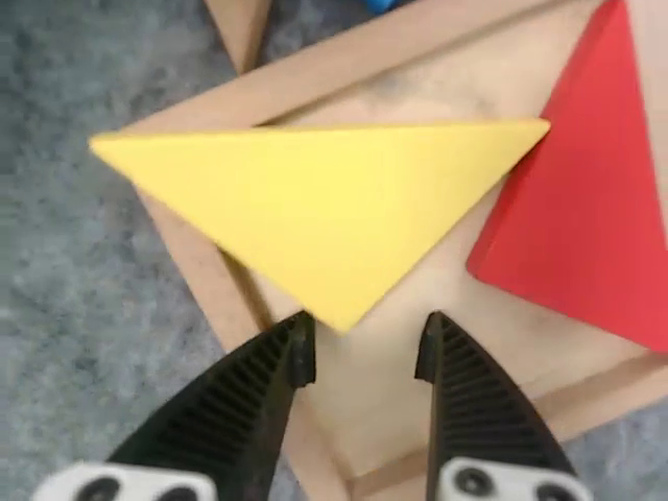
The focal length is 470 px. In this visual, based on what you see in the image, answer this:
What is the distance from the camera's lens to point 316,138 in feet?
0.33

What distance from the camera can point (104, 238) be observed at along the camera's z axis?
0.11m

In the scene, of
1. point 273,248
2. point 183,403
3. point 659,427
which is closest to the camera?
point 183,403

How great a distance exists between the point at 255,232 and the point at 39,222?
1.83 inches

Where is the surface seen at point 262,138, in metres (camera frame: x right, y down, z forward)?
(-0.014, -0.022, 0.099)

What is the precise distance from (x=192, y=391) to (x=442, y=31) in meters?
0.09

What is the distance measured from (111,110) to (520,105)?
0.09 meters

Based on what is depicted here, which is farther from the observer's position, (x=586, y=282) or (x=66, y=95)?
(x=586, y=282)

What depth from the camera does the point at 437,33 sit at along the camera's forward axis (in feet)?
0.33

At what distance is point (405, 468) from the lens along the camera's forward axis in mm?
135

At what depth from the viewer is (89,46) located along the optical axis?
0.10 metres

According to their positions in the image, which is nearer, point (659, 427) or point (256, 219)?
point (256, 219)

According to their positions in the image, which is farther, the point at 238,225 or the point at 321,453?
the point at 321,453

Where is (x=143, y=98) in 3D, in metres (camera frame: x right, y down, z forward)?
(-0.039, -0.031, 0.099)

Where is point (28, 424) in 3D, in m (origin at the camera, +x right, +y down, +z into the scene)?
(-0.075, 0.045, 0.119)

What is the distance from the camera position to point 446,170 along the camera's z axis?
10.8 cm

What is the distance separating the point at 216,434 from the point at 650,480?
0.519 ft

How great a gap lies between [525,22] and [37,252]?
4.69 inches

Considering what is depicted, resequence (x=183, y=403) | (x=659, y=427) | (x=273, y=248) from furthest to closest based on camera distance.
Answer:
(x=659, y=427) > (x=273, y=248) > (x=183, y=403)

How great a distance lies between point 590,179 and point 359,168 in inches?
2.16

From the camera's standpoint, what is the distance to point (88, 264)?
108 millimetres

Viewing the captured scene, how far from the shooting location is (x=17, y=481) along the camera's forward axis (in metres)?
0.12

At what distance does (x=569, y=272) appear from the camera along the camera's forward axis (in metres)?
0.12
